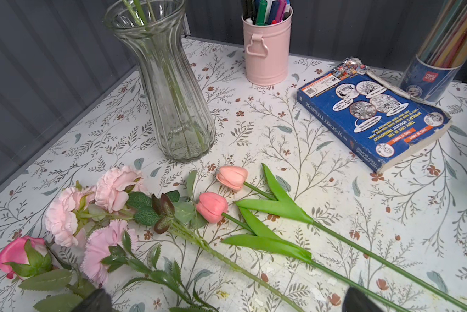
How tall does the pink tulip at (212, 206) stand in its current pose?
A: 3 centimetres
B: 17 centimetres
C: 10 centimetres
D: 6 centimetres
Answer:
A
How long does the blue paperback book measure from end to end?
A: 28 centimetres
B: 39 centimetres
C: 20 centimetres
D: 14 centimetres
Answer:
C
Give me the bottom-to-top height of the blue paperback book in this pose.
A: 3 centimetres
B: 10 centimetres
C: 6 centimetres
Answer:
A
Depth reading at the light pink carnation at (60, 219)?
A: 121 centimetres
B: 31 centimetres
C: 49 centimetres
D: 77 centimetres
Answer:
B
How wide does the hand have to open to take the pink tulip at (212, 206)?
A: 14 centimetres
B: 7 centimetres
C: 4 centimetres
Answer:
C
